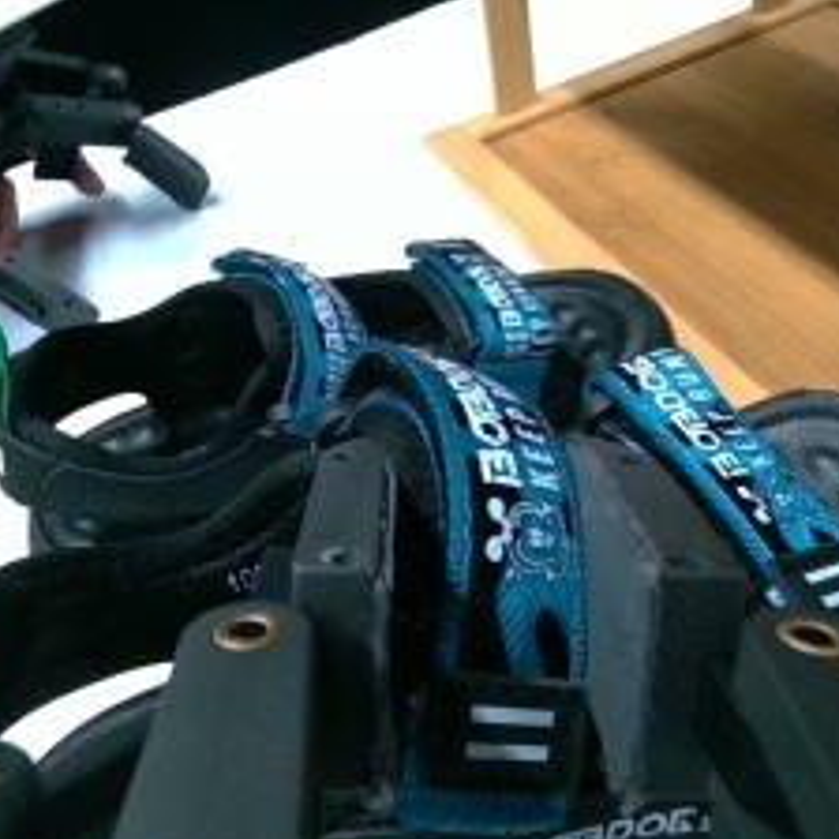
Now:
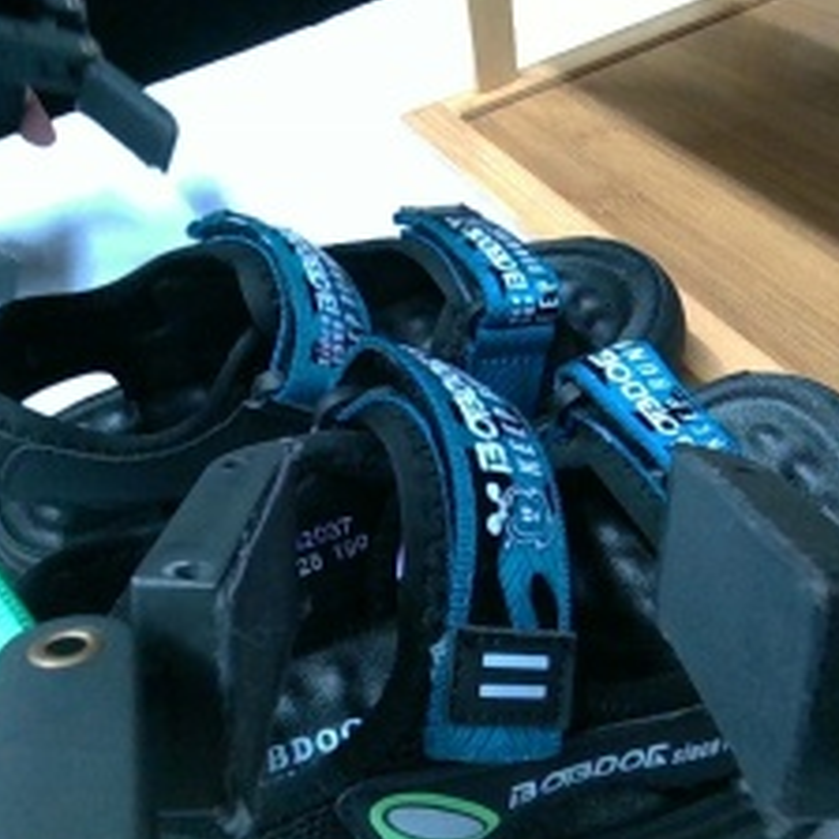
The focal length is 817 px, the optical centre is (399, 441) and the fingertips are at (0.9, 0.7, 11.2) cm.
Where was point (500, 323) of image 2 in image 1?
[495, 358]
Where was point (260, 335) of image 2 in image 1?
[273, 369]
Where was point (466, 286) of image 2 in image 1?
[466, 321]
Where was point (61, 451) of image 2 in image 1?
[94, 472]
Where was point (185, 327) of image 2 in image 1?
[210, 351]
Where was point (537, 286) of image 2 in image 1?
[531, 324]
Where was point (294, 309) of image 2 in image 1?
[303, 346]
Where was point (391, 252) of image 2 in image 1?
[400, 284]
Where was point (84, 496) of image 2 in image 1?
[115, 510]
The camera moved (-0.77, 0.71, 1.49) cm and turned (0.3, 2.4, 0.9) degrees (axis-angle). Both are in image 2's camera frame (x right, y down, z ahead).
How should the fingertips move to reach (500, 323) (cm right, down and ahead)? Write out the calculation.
In image 1: (495, 358)
Lens distortion: small
Corrected for the turn = (495, 358) rotated by (-0.3, -2.4, -0.9) degrees = (459, 361)
Parallax in x = 459 − 500 = -41 px
Pixels from centre = 459 − 399 = 60 px
Depth = (focal length × move right − pixels from centre × move ahead) / parallax = (817 × (-0.77) − 60 × 1.49) / (-41) = (-629.09 − 89.4) / (-41) = -718.49 / (-41) = 17.5 cm
Right of the camera = (x − centre x) × depth / focal length = (500 − 399) × 17.5 / 817 = 2.2 cm
Down from the camera = (y − centre y) × depth / focal length = (323 − 441) × 17.5 / 817 = -2.5 cm
Offset = (right, down, depth) − fingertips = (2.2, -2.5, 17.5) − (0.9, 0.7, 11.2) = (1.3, -3.2, 6.3) cm
If I closed now, would that point be between the fingertips? no
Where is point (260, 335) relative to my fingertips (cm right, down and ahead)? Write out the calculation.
In image 1: (273, 369)
Lens distortion: small
Corrected for the turn = (273, 369) rotated by (-0.3, -2.4, -0.9) degrees = (237, 375)
Parallax in y = 375 − 335 = 40 px
Pixels from centre = 375 − 441 = -66 px
Depth = (focal length × move down − pixels from centre × move ahead) / parallax = (817 × 0.71 − (-66) × 1.49) / 40 = (580.07 − (-98.34)) / 40 = 678.41 / 40 = 17.0 cm
Right of the camera = (x − centre x) × depth / focal length = (260 − 399) × 17.0 / 817 = -2.9 cm
Down from the camera = (y − centre y) × depth / focal length = (335 − 441) × 17.0 / 817 = -2.2 cm
Offset = (right, down, depth) − fingertips = (-2.9, -2.2, 17.0) − (0.9, 0.7, 11.2) = (-3.8, -2.9, 5.8) cm
If I closed now, would that point be between the fingertips? no
